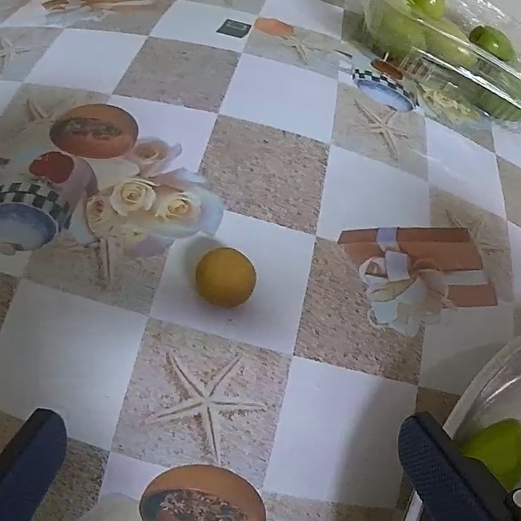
In standard image pixel coordinates, would the check x(the green fruit seen at 499,446) < x(the small brown-yellow fruit seen at 227,275) pass?
No

Wiping the photo from its right edge toward its left edge, which gets reached sooner, the green fruit seen at 499,446 or the small brown-yellow fruit seen at 227,275?
The green fruit

